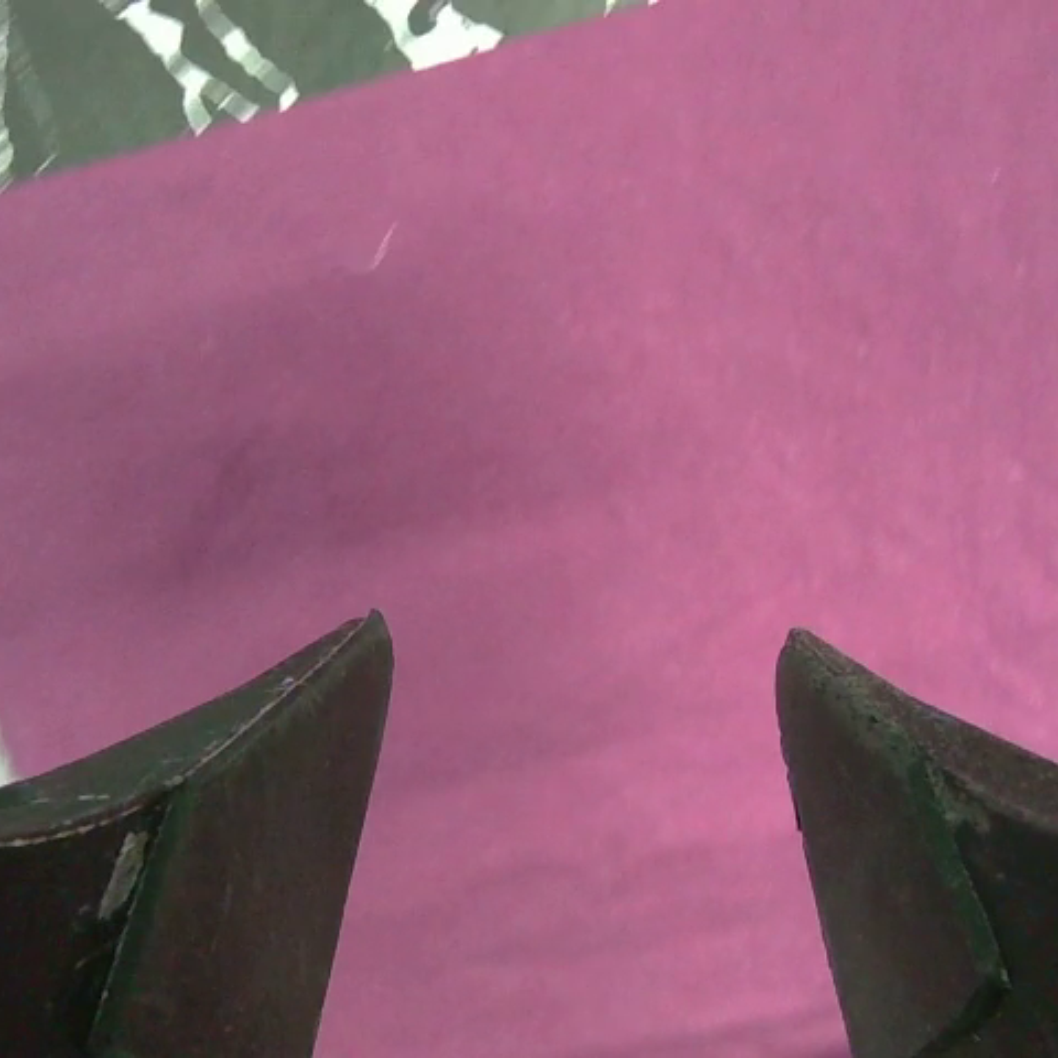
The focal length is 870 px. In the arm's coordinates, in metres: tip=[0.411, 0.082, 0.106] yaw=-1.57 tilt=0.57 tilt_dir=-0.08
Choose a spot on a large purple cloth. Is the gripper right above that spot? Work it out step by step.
Large purple cloth: pixel (616, 351)
Spot straight below the gripper: (567, 506)
Offset right in the picture ≈ 0.013 m
Offset up in the picture ≈ 0.042 m
Picture right, in the arm's axes = (cos(yaw), sin(yaw)) = (cos(-1.57), sin(-1.57)) = (0.001, -1.000)
Picture up, in the arm's axes = (-sin(yaw), cos(yaw)) = (1.000, 0.001)
Move = offset right × picture right + offset up × picture up = 0.013 × (0.001, -1.000) + 0.042 × (1.000, 0.001) = (0.042, -0.013) m
Goal = tip + move = (0.411, 0.082) + (0.042, -0.013) = (0.453, 0.069) m
Length of the move = √(0.042² + (-0.013)²) = 0.044 m
Lined up (within 0.02 m)? 0.044 ≥ 0.02, so no
